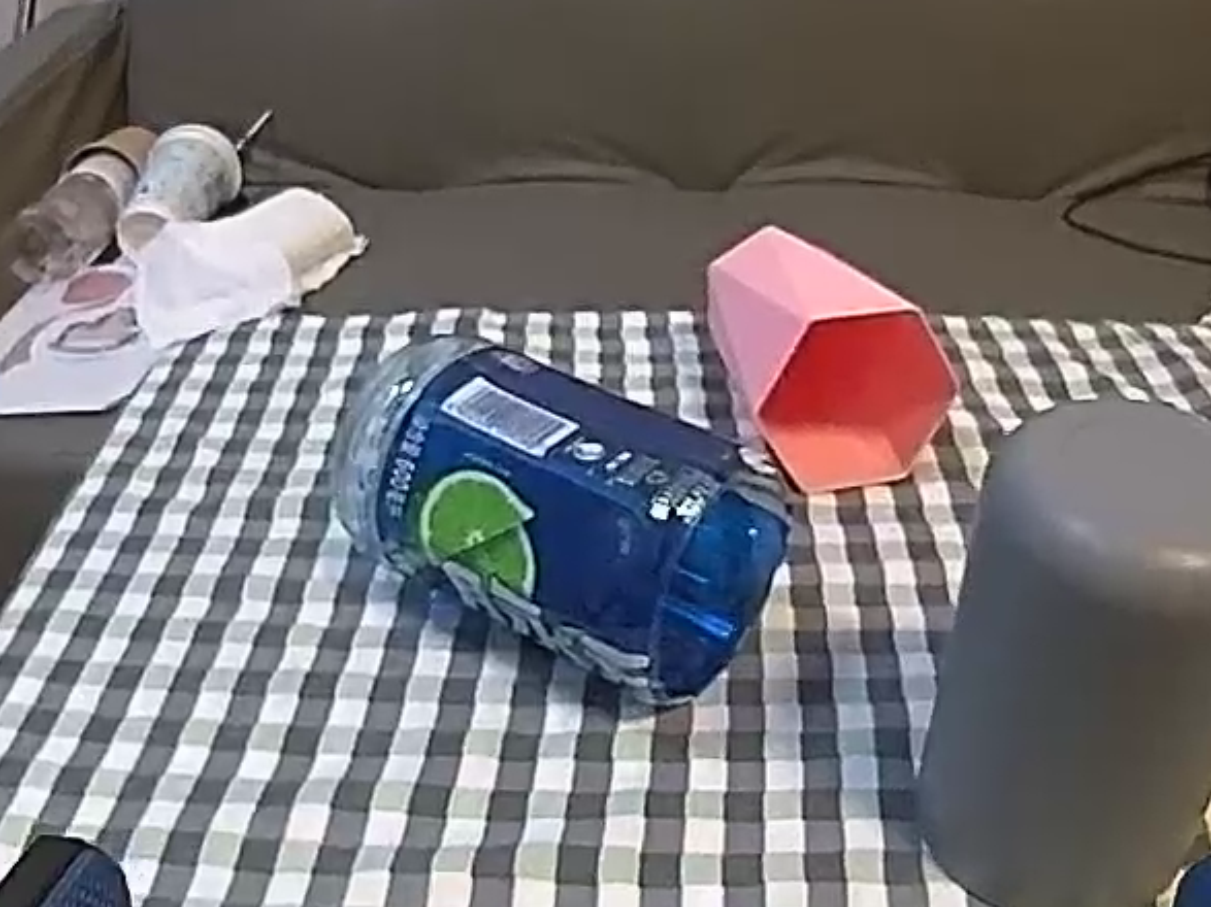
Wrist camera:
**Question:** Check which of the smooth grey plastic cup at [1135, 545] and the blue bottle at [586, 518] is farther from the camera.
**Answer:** The blue bottle is the more distant one.

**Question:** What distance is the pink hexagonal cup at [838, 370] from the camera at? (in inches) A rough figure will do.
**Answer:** I'd estimate 16 inches.

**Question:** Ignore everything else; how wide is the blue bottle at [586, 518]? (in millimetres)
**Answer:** I'd put it at 63 millimetres.

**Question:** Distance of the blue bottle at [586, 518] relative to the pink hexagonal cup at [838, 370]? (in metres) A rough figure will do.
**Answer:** That's roughly 0.14 metres.

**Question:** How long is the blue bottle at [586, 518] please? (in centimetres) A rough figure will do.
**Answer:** 12 centimetres.

